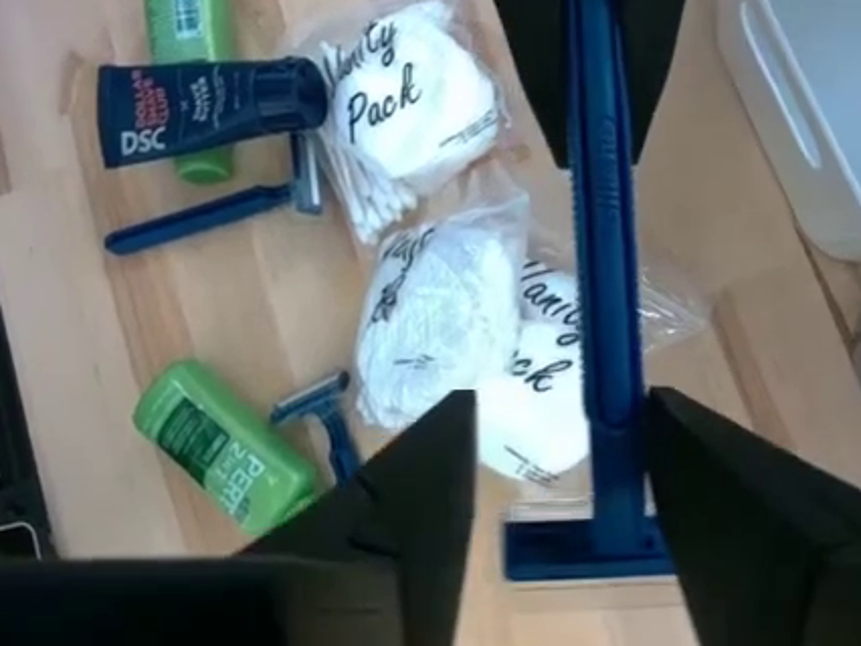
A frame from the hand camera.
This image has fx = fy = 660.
true width of the dark tube (centimeters) ... 3.4
measured distance the dark tube at pixel (197, 105) to the green bottle at pixel (201, 424) (centimeters) ... 13.3
